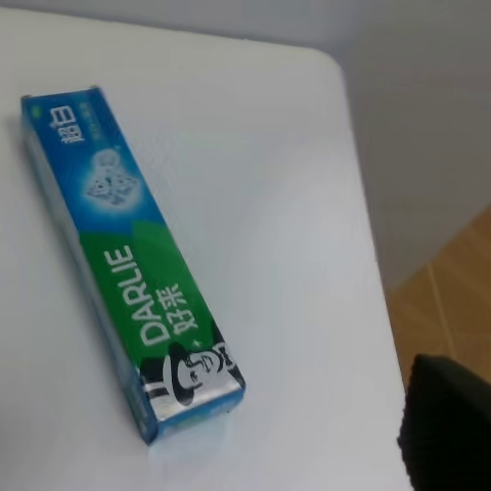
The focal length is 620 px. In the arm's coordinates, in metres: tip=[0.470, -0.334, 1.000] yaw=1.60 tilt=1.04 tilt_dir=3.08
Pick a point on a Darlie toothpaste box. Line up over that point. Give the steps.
Darlie toothpaste box: at (128, 287)
Spot straight below the gripper: below the image
Error right in the image ≈ 0.005 m
Error up in the image ≈ 0.147 m
Image right, in the arm's axes = (cos(yaw), sin(yaw)) = (cos(1.60), sin(1.60)) = (-0.029, 1.000)
Image up, in the arm's axes = (-sin(yaw), cos(yaw)) = (-1.000, -0.029)
Move = error right × image right + error up × image up = 0.005 × (-0.029, 1.000) + 0.147 × (-1.000, -0.029) = (-0.147, 0.001) m
Target = tip + move = (0.470, -0.334) + (-0.147, 0.001) = (0.323, -0.333) m
Distance to move = √((-0.147)² + 0.001²) = 0.147 m
Lined up already (within 0.02 m)? 0.147 ≥ 0.02, so no
